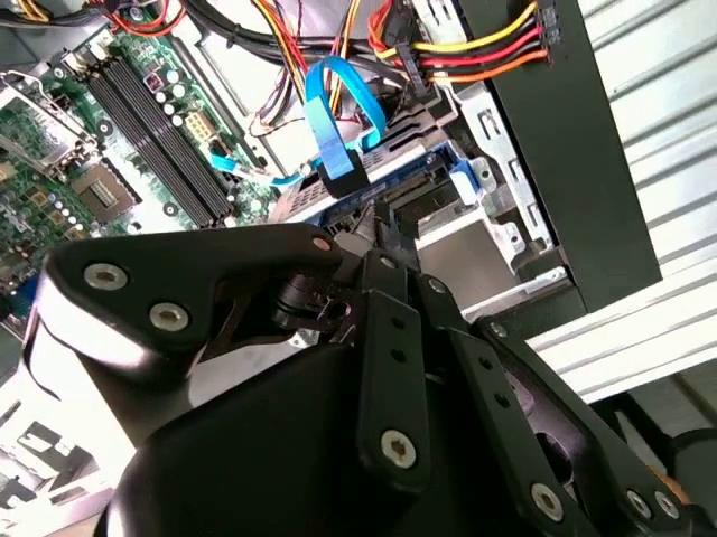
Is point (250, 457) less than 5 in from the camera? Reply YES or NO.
YES.
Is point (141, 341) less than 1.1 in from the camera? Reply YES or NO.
NO.
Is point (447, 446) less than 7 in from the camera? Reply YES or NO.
YES.
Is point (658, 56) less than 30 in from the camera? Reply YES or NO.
YES.
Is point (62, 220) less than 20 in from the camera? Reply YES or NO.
YES.
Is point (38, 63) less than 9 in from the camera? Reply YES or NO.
NO.
